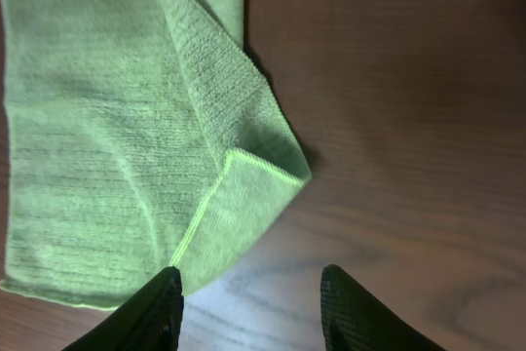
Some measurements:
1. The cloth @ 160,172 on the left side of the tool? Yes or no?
yes
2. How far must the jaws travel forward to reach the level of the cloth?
15.7 cm along the approach axis.
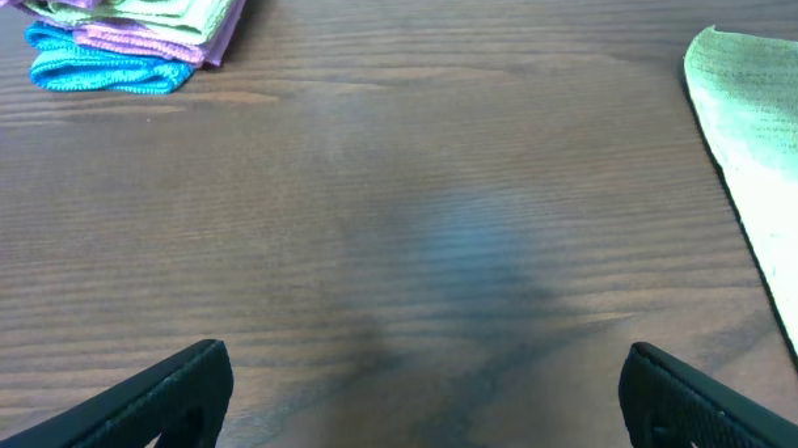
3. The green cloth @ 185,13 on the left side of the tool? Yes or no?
yes
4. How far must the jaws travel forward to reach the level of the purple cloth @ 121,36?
20.7 cm along the approach axis.
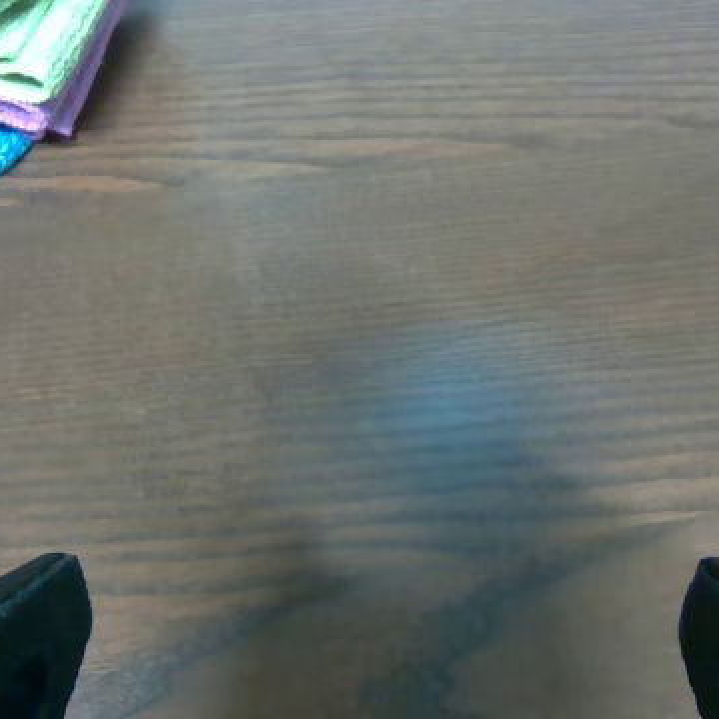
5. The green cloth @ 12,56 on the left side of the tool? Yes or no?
yes
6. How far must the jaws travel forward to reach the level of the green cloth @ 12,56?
21.2 cm along the approach axis.
